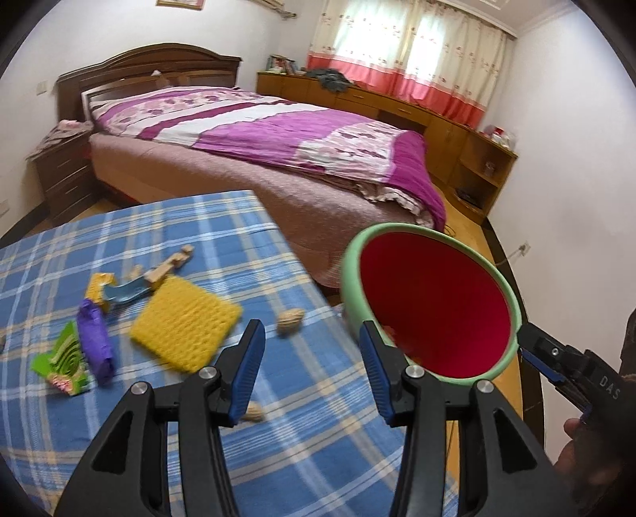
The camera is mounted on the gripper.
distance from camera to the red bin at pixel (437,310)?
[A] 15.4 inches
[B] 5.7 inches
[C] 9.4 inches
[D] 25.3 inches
[A] 15.4 inches
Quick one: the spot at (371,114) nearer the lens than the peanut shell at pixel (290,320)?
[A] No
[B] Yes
[A] No
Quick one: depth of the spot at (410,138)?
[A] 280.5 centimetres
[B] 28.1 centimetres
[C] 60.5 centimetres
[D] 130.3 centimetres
[D] 130.3 centimetres
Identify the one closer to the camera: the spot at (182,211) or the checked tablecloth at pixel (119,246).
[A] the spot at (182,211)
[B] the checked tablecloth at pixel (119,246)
[B] the checked tablecloth at pixel (119,246)
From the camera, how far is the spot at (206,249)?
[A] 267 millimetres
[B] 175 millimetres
[A] 267 millimetres
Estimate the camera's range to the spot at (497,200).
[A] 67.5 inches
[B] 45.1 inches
[A] 67.5 inches
